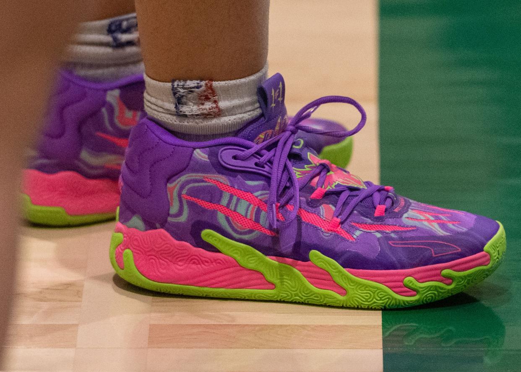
I want to know how far the pink midsole @ x=232, y=274 is from the camera. Measure in meters.

0.860

Could you work out the distance between the pink midsole @ x=232, y=274 and the green outsole @ x=310, y=292 (meters)?

0.065

How far does the green outsole @ x=310, y=292 lie from the point of view of this shot (meters)?

0.852

